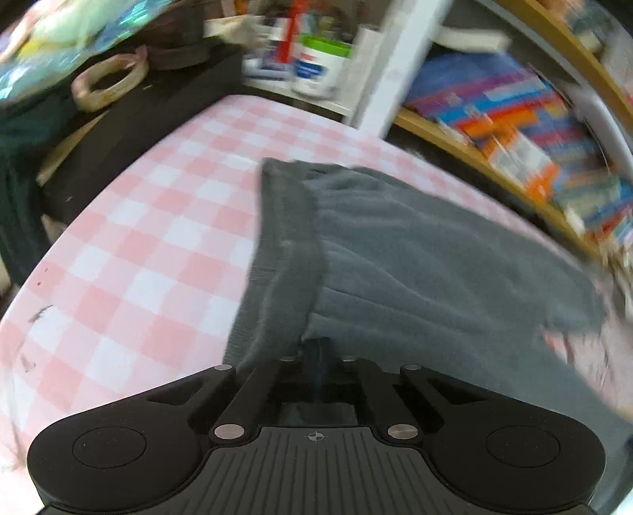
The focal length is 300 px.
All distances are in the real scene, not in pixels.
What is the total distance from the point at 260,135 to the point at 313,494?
0.329 meters

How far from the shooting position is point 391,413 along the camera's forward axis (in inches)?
2.64

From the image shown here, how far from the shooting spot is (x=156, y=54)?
23.1 cm

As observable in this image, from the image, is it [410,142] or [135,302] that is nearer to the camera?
[135,302]

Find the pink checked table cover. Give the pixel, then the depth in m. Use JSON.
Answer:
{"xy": [150, 246], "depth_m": 0.177}

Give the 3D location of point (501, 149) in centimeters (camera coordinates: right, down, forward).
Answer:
(29.6, -19.9, 37.8)

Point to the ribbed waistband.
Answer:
(285, 237)

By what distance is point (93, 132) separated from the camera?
0.195 m

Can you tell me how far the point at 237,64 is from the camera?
33.6cm

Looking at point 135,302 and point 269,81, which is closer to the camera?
point 135,302

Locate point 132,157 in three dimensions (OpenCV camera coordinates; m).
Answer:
(-0.170, -0.107, 0.218)

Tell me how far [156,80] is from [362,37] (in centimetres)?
29.9

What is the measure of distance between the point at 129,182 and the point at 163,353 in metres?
0.153

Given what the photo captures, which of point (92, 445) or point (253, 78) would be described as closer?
point (92, 445)

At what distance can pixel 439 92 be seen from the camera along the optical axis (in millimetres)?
386

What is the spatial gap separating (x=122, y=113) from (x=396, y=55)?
1.073 ft

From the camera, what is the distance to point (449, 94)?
1.257ft

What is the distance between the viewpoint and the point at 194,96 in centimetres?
27.4

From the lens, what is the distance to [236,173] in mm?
248

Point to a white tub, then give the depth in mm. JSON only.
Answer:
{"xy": [320, 67], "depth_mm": 370}
